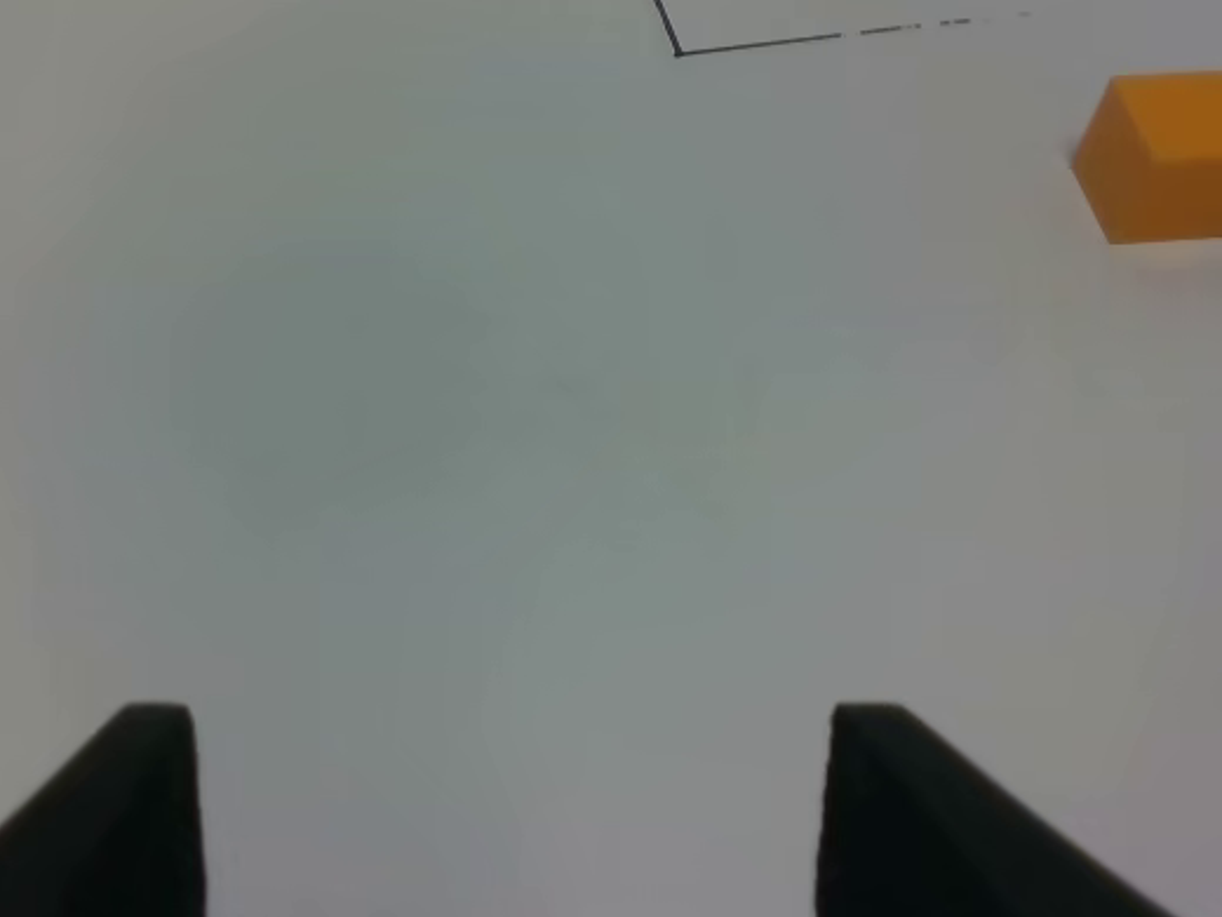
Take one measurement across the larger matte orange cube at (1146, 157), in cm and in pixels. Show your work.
Real size ≈ 4.3 cm
Opposite edges: (1146, 76), (1146, 241)
Size in pixels = 241 - 76 = 165 px
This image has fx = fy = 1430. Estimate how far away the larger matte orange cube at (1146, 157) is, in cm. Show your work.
Depth = focal length * real size / size in pixels = 1430 * 4.3 / 165 = 37.3 cm
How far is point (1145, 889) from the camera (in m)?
0.271
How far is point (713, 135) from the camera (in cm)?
41.4
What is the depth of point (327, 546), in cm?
32.0
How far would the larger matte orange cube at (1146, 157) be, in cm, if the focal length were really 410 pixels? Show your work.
Depth = focal length * real size / size in pixels = 410 * 4.3 / 165 = 10.7 cm
